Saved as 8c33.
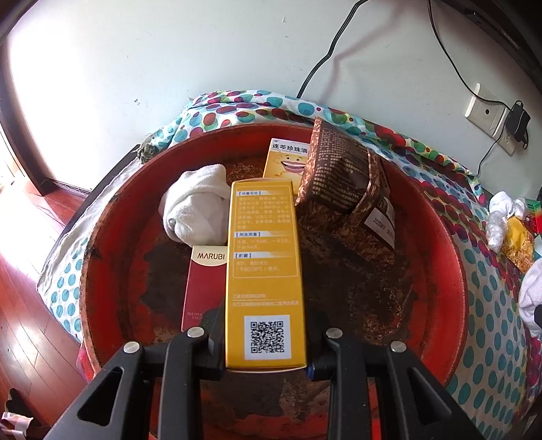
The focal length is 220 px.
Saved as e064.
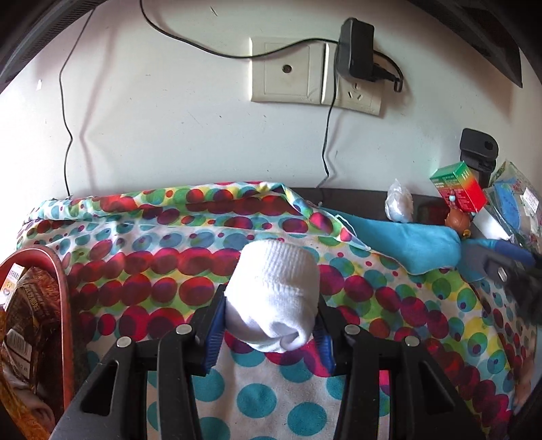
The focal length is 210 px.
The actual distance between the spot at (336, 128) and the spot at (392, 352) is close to 0.260 metres.
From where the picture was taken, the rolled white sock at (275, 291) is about 0.076 metres away.
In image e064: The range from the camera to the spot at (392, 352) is 0.063 metres.
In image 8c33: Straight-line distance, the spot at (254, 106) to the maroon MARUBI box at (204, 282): 0.270 metres.
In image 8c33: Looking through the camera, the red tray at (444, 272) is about 0.156 metres away.
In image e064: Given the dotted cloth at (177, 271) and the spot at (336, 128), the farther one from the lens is the spot at (336, 128).
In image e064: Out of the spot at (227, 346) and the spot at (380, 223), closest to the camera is the spot at (227, 346).
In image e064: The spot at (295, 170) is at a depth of 0.280 metres.
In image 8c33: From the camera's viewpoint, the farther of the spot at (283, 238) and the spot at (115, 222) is the spot at (115, 222).
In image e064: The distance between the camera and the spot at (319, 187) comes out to 0.290 metres.
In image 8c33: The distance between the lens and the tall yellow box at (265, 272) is 0.083 metres.
